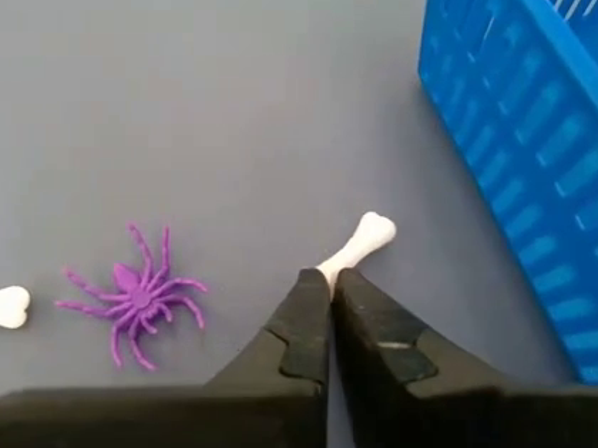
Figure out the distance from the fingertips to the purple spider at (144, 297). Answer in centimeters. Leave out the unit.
4.3
